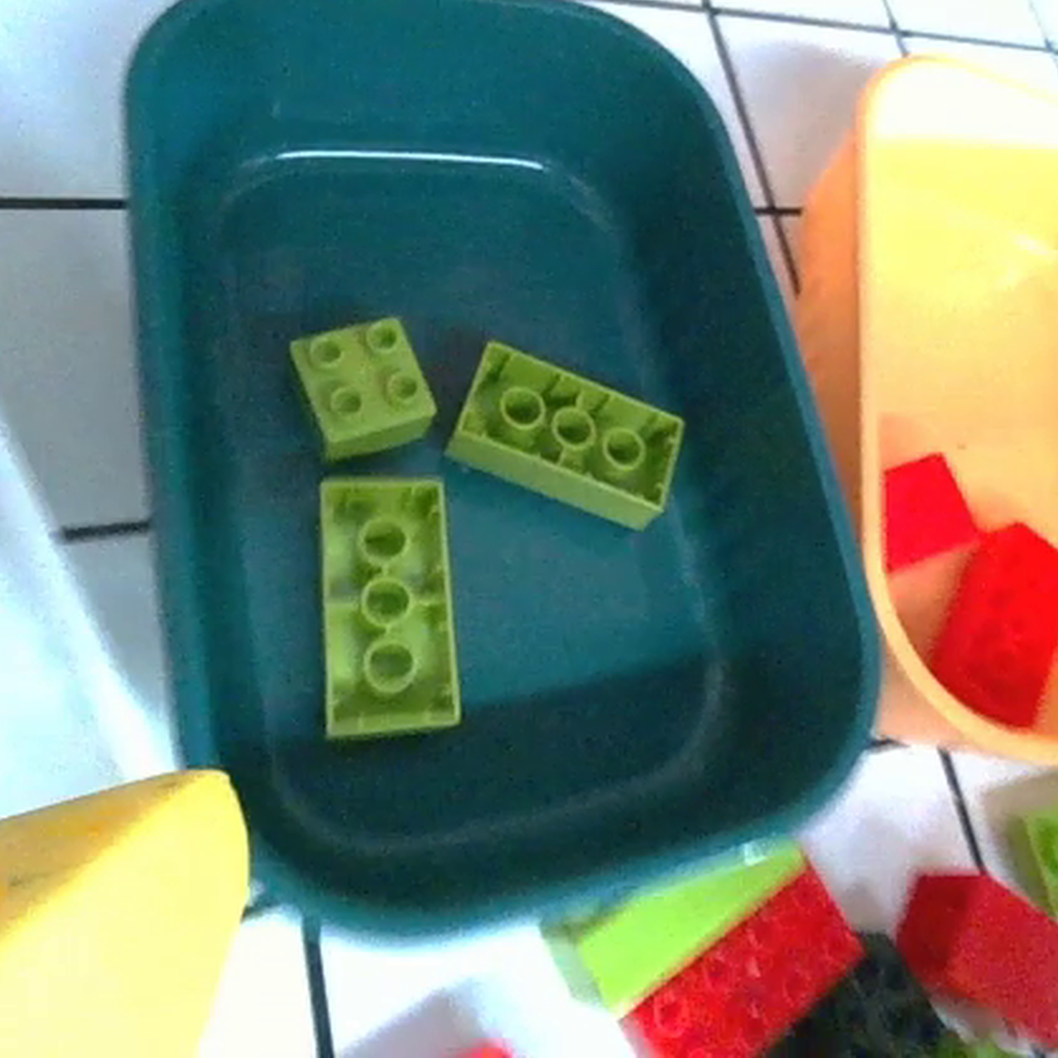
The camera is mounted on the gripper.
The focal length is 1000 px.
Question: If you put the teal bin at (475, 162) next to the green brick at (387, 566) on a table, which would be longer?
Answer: The teal bin

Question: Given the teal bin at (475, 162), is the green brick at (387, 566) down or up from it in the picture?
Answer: Down

